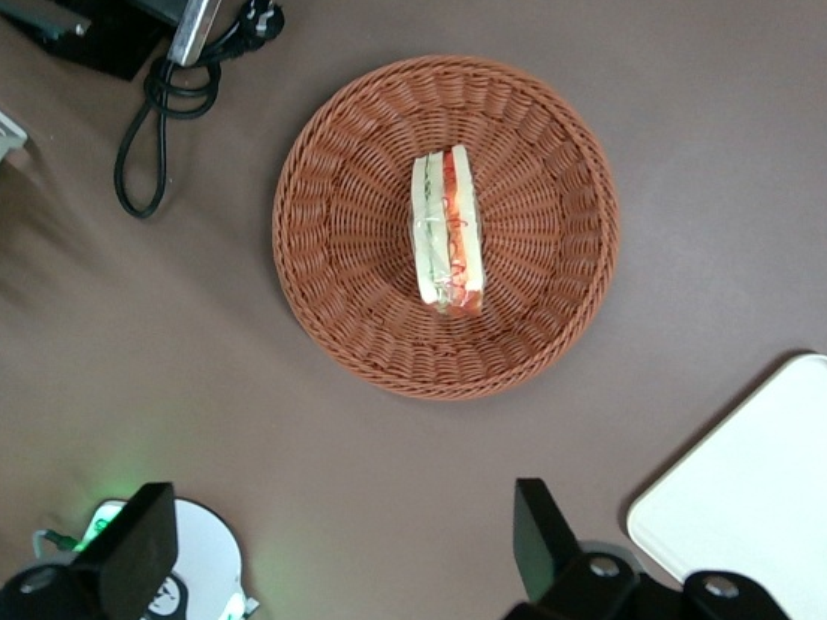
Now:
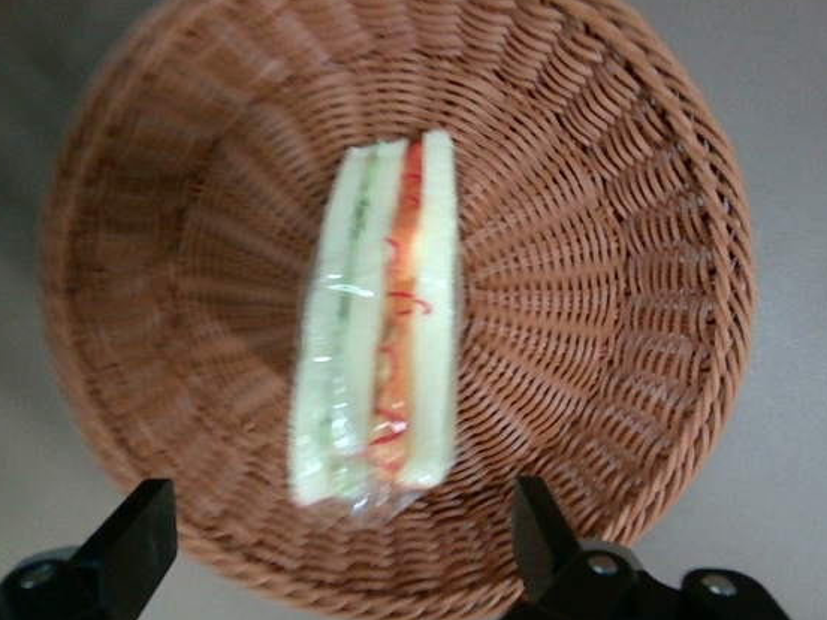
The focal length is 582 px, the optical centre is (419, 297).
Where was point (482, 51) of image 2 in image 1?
[473, 103]
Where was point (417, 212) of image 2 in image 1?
[455, 184]
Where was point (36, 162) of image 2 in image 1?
[245, 186]
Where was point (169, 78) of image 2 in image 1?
[328, 135]
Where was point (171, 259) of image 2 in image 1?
[325, 227]
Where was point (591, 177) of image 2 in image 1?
[536, 158]
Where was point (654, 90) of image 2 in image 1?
[556, 115]
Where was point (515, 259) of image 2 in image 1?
[503, 204]
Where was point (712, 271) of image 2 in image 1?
[596, 195]
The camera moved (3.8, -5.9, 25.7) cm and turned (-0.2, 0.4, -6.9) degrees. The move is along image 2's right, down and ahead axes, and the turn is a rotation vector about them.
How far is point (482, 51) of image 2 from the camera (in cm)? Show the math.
Match in image 1: (473, 103)
Lens distortion: small
With the camera's turn undone = (473, 103) rotated by (0.2, -0.4, 6.9) degrees = (492, 109)
Parallax in y = 109 − 51 = 58 px
Pixels from centre = 109 − 297 = -188 px
Depth = (focal length × move down − pixels from centre × move ahead) / parallax = (582 × (-5.9) − (-188) × 25.7) / 58 = (-3433.8 − (-4831.6)) / 58 = 1397.8 / 58 = 24.1 cm
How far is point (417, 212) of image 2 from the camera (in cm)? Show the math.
Match in image 1: (455, 184)
Lens distortion: small
With the camera's turn undone = (455, 184) rotated by (0.2, -0.4, 6.9) degrees = (464, 187)
Parallax in x = 464 − 417 = 47 px
Pixels from centre = 464 − 419 = 45 px
Depth = (focal length × move right − pixels from centre × move ahead) / parallax = (582 × 3.8 − 45 × 25.7) / 47 = (2211.6 − 1156.5) / 47 = 1055.1 / 47 = 22.4 cm
